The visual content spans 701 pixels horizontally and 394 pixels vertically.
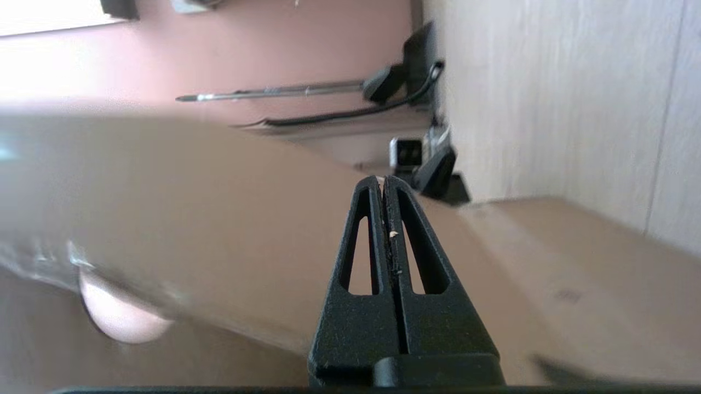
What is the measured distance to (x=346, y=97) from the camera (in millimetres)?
1296

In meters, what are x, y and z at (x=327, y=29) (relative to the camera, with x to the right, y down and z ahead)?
(-0.090, -0.605, 1.262)

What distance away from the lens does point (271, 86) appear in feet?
4.301

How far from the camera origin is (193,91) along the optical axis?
52.44 inches

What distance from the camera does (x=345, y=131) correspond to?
124.0 centimetres

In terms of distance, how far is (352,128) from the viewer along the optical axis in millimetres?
1237

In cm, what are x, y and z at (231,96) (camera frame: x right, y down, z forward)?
(-45.4, -38.5, 132.5)

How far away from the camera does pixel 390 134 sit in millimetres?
1219

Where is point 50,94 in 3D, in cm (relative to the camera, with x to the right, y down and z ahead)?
(-116.9, -40.4, 136.0)

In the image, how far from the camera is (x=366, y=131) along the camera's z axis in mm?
1233

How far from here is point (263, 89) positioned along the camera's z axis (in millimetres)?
1315

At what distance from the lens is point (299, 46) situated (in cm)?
127.8
